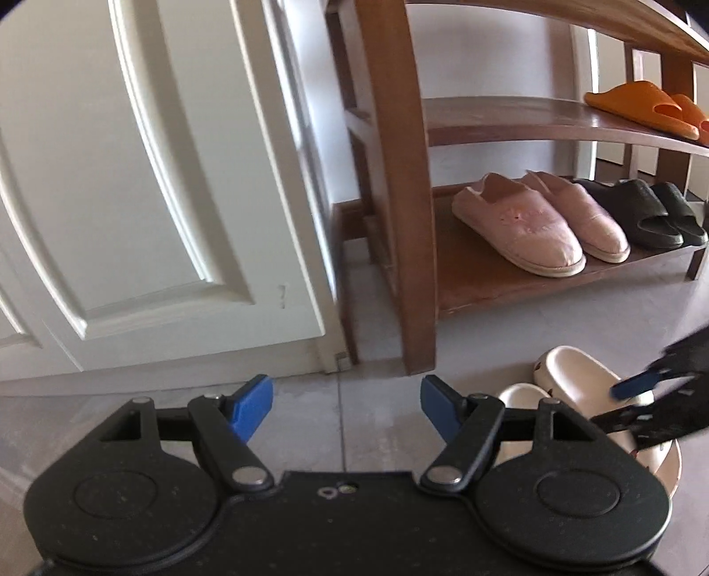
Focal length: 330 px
Operator: Quick one: depth of point (228, 325) in m? Digits only.
Robot: 0.329
Operator: If I'm looking through this camera, how far away is the white panelled door at (155, 177) in m? Digits only.
Robot: 0.224
Operator: Relative to the camera, is the wooden shoe rack at (399, 177) nearer than point (325, 120)?
Robot: yes
Operator: What's the distance to point (548, 429) from the camera position in m? Digits only.
Robot: 0.074
Operator: Less than 0.2 m between the lens and point (431, 263)?
Robot: no
Operator: Tell me the distance from the camera to point (196, 433). Report lengths in m. Digits only.
Robot: 0.080
Operator: Quick one: depth of point (128, 412) in m? Digits only.
Robot: 0.080
Operator: In this picture, how far from the camera is point (585, 66) in m? Digits only.
Robot: 0.446
